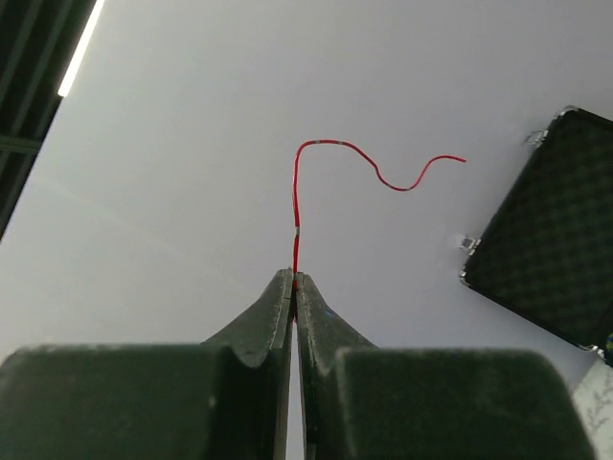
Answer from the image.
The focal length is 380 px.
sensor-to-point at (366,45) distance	58.4 cm
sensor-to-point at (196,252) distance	64.2 cm
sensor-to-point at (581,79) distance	55.7 cm
